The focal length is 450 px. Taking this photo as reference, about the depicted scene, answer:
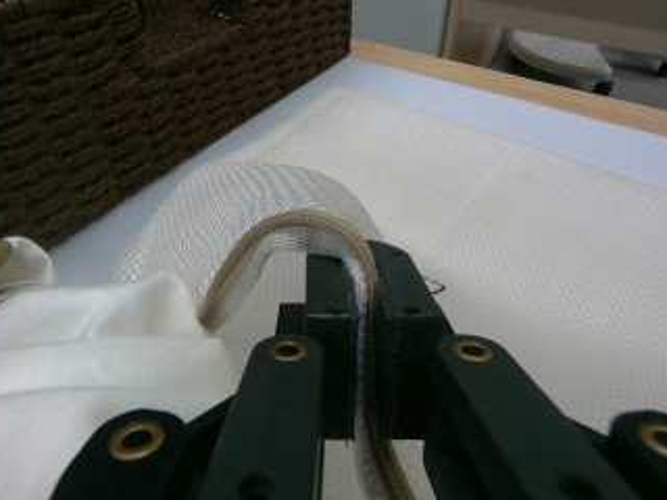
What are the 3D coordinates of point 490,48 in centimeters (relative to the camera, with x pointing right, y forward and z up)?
(56.1, 163.4, 72.0)

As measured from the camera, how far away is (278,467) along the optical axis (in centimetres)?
4.9

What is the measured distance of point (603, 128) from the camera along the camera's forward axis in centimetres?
33.6

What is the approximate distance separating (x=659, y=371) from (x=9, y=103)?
0.312 meters

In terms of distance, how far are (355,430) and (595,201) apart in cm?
25.1

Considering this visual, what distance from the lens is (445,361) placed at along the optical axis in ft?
0.226

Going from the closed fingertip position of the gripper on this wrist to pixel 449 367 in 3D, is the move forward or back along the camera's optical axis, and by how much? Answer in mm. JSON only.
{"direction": "back", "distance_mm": 45}

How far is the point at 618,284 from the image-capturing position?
22.8cm

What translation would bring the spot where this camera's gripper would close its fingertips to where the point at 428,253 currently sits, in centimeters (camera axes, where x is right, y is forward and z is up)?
(4.6, 13.1, 0.5)

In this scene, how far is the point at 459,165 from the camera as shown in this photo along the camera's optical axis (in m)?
0.301

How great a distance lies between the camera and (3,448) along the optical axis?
0.087 metres

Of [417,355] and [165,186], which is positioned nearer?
[417,355]

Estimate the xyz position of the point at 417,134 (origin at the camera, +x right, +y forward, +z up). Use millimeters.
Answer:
(60, 329, 83)

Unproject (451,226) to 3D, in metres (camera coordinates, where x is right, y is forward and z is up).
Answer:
(0.066, 0.259, 0.014)

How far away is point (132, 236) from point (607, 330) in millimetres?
248

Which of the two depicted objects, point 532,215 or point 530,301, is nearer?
point 530,301

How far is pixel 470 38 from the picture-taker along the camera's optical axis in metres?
1.429

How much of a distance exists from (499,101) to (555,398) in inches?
10.19

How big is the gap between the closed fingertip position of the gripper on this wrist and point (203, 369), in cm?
4.7

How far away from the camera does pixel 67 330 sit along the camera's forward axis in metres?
0.140

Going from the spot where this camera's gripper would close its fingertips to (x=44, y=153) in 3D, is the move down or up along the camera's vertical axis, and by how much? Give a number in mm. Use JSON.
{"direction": "up", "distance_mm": 56}

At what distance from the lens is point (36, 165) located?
0.225 m

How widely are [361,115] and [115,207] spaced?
0.189 meters

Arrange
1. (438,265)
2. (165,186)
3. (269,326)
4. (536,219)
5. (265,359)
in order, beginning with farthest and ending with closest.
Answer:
(165,186)
(536,219)
(438,265)
(269,326)
(265,359)

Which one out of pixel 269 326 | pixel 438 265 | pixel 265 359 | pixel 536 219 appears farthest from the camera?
pixel 536 219

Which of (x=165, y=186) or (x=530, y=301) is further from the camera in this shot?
(x=165, y=186)

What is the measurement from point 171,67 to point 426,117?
0.185 meters
